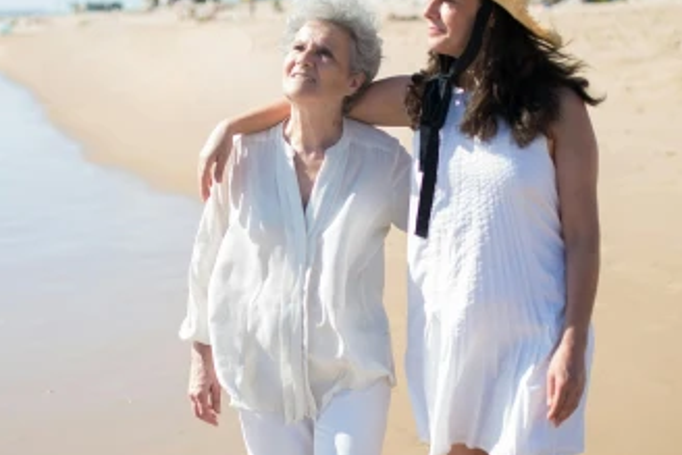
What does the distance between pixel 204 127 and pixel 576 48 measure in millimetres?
7502

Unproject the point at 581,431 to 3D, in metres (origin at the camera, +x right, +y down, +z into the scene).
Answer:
(0.58, 0.49, 2.60)

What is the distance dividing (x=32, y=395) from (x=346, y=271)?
2863 millimetres

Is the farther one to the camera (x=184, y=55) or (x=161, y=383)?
(x=184, y=55)

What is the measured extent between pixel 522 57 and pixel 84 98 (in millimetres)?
19298

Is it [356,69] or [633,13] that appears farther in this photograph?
[633,13]

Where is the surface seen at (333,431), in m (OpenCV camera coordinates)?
(-0.02, 0.53, 2.76)

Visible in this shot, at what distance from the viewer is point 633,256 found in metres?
7.05

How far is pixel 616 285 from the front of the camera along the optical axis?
21.4 ft

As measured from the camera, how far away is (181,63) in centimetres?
2618

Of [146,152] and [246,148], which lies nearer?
[246,148]

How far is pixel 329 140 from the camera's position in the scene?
113 inches

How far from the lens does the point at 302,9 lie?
283cm

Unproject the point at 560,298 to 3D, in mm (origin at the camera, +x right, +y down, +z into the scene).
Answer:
(521, 172, 2598)

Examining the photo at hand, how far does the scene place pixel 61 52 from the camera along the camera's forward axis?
39.9 meters

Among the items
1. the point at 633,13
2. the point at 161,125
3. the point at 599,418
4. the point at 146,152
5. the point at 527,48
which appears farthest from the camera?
the point at 633,13

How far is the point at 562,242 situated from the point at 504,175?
0.22 metres

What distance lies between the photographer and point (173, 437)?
4.67m

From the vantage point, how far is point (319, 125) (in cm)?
284

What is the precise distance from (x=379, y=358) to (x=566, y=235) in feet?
1.91

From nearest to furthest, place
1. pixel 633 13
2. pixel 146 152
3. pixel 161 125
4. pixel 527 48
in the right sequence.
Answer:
1. pixel 527 48
2. pixel 146 152
3. pixel 161 125
4. pixel 633 13

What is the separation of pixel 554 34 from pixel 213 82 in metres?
17.9

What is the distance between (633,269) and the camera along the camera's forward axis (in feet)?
22.3
